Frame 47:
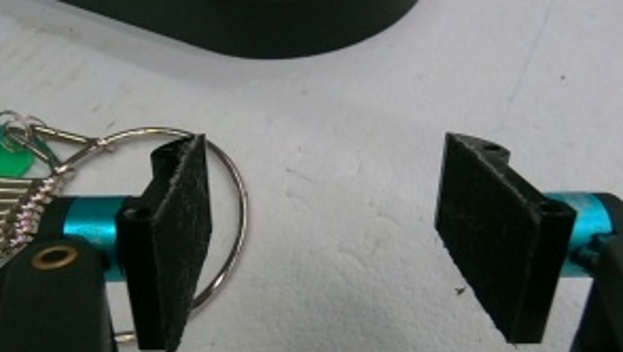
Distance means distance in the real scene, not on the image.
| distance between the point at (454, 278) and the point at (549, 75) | 11 cm. |
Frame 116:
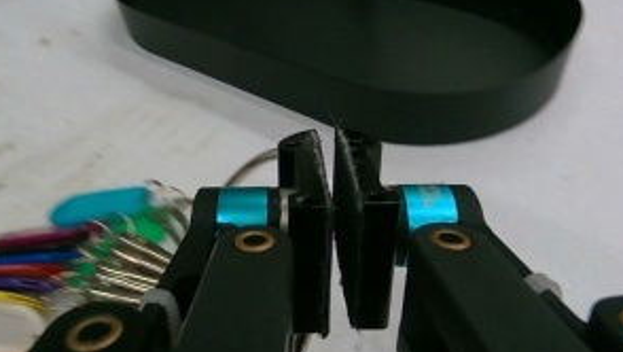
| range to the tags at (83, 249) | 17 cm. |
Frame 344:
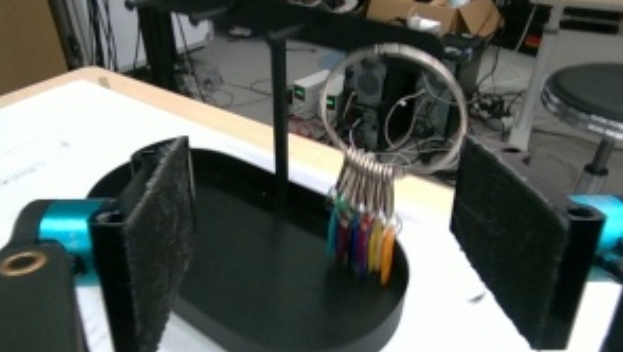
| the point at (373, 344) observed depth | 30 cm. |
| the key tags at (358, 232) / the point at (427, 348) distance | 9 cm. |
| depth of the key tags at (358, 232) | 32 cm. |
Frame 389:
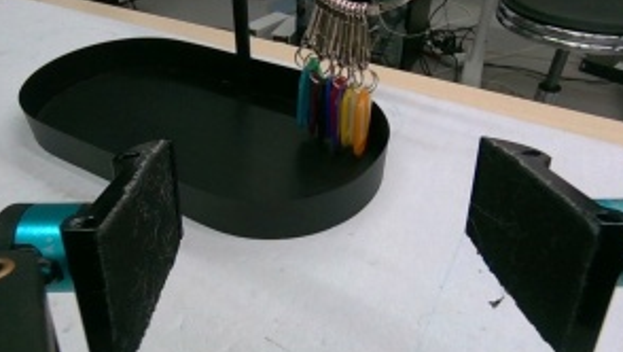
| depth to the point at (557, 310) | 8 cm. |
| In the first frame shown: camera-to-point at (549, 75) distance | 20 cm. |
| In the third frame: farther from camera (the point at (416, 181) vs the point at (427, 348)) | The point at (416, 181). |
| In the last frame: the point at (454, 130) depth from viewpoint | 36 cm. |
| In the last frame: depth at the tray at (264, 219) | 26 cm. |
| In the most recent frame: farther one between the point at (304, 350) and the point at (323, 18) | The point at (323, 18). |
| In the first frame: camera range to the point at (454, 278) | 15 cm. |
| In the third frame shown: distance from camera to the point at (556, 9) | 151 cm. |
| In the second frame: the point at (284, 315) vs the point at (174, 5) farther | The point at (174, 5). |
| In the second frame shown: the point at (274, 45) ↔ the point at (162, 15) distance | 10 cm. |
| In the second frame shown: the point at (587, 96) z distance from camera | 23 cm. |
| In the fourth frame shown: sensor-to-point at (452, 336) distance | 22 cm. |
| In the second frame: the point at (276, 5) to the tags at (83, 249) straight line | 22 cm. |
